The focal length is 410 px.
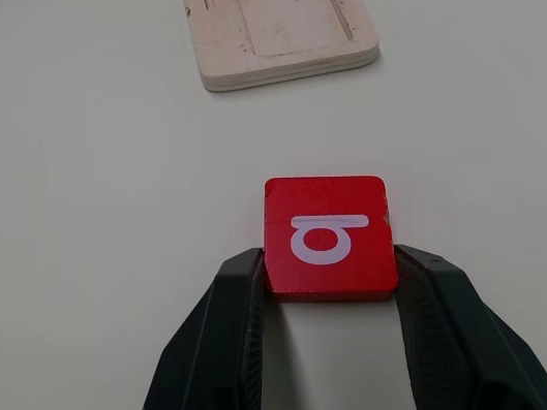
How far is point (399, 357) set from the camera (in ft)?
0.33

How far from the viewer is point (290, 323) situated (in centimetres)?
10.4

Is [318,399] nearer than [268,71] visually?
Yes

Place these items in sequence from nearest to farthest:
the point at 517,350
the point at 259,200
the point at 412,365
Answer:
the point at 517,350 → the point at 412,365 → the point at 259,200

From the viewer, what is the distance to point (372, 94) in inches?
5.45

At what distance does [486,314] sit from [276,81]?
10.1 cm

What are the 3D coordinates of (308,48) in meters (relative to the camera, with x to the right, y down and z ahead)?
(0.012, -0.054, 0.142)

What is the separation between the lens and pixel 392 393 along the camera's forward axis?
0.10 meters

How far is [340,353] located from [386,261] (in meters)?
0.03

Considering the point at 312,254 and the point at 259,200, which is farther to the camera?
the point at 259,200

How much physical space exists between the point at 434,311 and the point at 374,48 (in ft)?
0.33

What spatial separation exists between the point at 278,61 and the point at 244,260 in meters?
0.08

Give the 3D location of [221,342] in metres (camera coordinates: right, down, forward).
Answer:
(-0.008, 0.022, 0.064)

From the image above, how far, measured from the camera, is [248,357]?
6.6 cm

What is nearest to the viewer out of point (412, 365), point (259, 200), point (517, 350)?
point (517, 350)

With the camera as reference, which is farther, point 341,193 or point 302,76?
point 302,76

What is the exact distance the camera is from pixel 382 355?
10.0cm

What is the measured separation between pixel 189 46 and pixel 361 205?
90 mm

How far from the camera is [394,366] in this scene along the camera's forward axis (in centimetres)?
9.8

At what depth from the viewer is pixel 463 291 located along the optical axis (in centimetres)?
7.0

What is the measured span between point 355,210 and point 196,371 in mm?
55

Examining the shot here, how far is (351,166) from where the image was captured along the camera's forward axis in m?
0.13

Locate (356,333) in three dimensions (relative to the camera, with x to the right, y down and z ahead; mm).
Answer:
(21, 33, 103)
